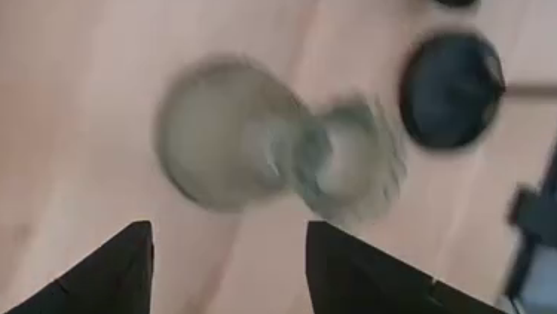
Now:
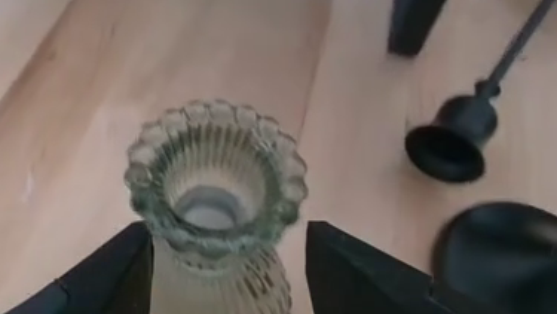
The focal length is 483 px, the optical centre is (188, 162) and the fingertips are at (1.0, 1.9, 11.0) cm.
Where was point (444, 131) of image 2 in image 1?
out of view
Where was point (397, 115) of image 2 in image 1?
out of view
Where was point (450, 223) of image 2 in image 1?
[430, 42]
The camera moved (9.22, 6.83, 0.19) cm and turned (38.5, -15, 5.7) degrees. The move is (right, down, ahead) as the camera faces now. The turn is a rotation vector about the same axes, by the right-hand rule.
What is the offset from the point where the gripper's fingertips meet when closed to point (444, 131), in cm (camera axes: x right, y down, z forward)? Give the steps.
In image 1: out of view, so can't triangulate
Depth by eye ≈ 19.2 cm
Right of the camera = (x − centre x) × depth / focal length = (444 − 188) × 19.2 / 483 = 10.2 cm
Down from the camera = (y − centre y) × depth / focal length = (131 − 162) × 19.2 / 483 = -1.2 cm
From the fingertips = (right, down, depth) − fingertips = (10.2, -1.2, 19.2) − (1.0, 1.9, 11.0) = (9.2, -3.1, 8.2) cm
Is that point where the fingertips would close? no
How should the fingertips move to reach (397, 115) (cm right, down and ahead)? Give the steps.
In image 1: out of view, so can't triangulate
Depth by eye ≈ 23.0 cm
Right of the camera = (x − centre x) × depth / focal length = (397 − 188) × 23.0 / 483 = 10.0 cm
Down from the camera = (y − centre y) × depth / focal length = (115 − 162) × 23.0 / 483 = -2.2 cm
From the fingertips = (right, down, depth) − fingertips = (10.0, -2.2, 23.0) − (1.0, 1.9, 11.0) = (9.0, -4.1, 12.0) cm
Is that point where the fingertips would close? no
